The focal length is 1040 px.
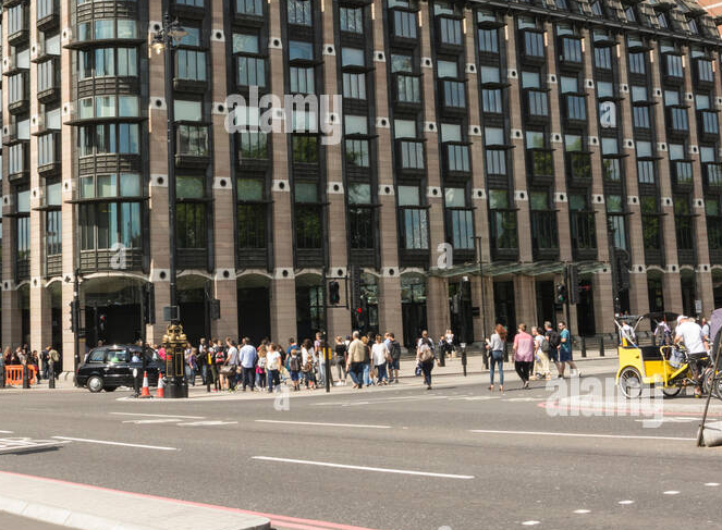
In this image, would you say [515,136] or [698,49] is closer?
[515,136]

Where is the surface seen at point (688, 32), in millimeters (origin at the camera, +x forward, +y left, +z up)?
(73268, -22901, 16363)

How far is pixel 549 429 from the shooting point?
17.6 metres

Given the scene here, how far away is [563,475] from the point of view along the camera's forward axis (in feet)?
39.2

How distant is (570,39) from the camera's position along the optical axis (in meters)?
66.9

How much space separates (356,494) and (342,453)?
3.95 meters

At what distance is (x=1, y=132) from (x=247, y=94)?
14400mm

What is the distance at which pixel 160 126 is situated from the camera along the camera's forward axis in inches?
1906

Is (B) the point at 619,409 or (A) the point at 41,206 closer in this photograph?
(B) the point at 619,409

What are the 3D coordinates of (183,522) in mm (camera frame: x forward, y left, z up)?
(8678, 1468, -2113)

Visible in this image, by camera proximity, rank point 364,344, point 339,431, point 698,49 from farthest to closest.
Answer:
point 698,49 → point 364,344 → point 339,431

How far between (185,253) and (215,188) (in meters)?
3.54

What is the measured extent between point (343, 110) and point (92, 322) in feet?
56.4

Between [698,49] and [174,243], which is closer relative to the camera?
[174,243]

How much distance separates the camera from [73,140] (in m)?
48.4

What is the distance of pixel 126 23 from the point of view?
47896 mm

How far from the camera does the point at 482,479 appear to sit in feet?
38.7

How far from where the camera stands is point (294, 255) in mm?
52803

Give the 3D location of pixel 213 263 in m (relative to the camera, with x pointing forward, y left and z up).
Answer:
(49.77, 7.09, 0.05)

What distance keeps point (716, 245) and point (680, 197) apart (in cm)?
431

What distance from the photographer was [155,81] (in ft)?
158

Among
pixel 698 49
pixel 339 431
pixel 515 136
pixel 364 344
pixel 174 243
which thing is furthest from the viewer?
pixel 698 49

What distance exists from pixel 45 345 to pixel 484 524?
44.0m
